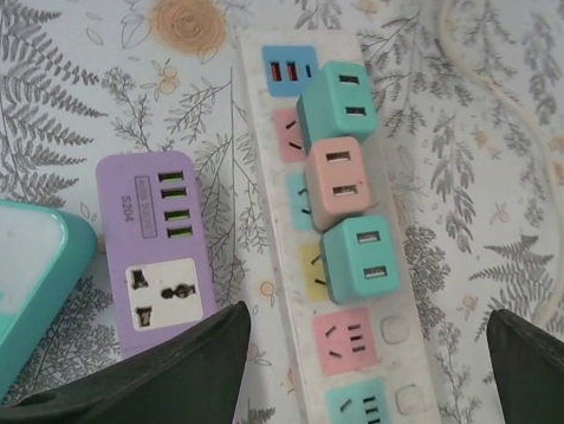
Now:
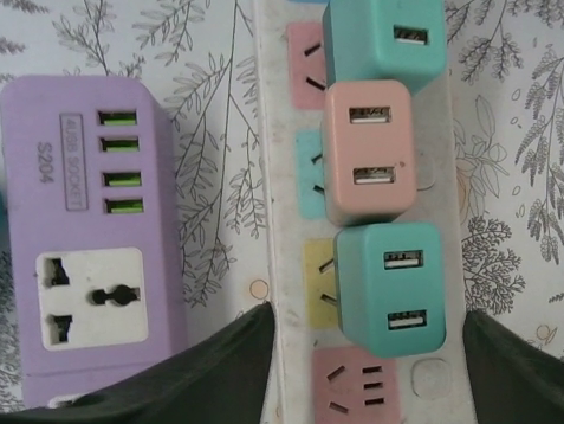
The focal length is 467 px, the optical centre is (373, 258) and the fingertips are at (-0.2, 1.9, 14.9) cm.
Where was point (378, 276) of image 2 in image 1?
[355, 248]
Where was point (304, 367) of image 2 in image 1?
[309, 329]
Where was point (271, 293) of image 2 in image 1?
[278, 286]
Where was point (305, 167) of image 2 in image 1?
[295, 198]
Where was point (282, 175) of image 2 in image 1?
[280, 204]
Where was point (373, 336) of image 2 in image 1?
[356, 284]
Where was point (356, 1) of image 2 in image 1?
[321, 95]
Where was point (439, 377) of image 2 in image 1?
[400, 327]
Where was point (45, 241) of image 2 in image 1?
[130, 259]
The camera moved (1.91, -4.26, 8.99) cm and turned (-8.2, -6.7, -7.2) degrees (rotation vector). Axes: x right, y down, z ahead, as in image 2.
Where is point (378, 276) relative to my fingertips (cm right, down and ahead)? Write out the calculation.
Same point in image 1: (355, 248)
Lens distortion: small
Without the rotation = (355, 248) rotated by (8.2, 6.7, 7.2) degrees = (415, 182)
Shift in y = 182 - 276 = -94 px
Pixels from centre = 182 - 258 = -76 px
Depth = (focal length * move down - pixels from centre * move ahead) / shift = (467 * (-4.26) - (-76) * 8.99) / (-94) = (-1989.42 - (-683.24)) / (-94) = -1306.18 / (-94) = 13.9 cm
Right of the camera = (x - centre x) * depth / focal length = (378 - 373) * 13.9 / 467 = 0.1 cm
Down from the camera = (y - centre y) * depth / focal length = (276 - 258) * 13.9 / 467 = 0.5 cm
Offset = (right, down, depth) - fingertips = (0.1, 0.5, 13.9) - (-0.2, 1.9, 14.9) = (0.3, -1.4, -1.0) cm
Between the fingers? maybe
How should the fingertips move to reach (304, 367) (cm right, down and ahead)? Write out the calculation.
Same point in image 1: (309, 329)
Lens distortion: small
Without the rotation = (309, 329) rotated by (8.2, 6.7, 7.2) degrees = (360, 256)
Shift in y = 256 - 367 = -111 px
Pixels from centre = 256 - 258 = -2 px
Depth = (focal length * move down - pixels from centre * move ahead) / shift = (467 * (-4.26) - (-2) * 8.99) / (-111) = (-1989.42 - (-17.98)) / (-111) = -1971.44 / (-111) = 17.8 cm
Right of the camera = (x - centre x) * depth / focal length = (304 - 373) * 17.8 / 467 = -2.6 cm
Down from the camera = (y - centre y) * depth / focal length = (367 - 258) * 17.8 / 467 = 4.2 cm
Offset = (right, down, depth) - fingertips = (-2.6, 4.2, 17.8) - (-0.2, 1.9, 14.9) = (-2.4, 2.3, 2.9) cm
Between the fingers? no
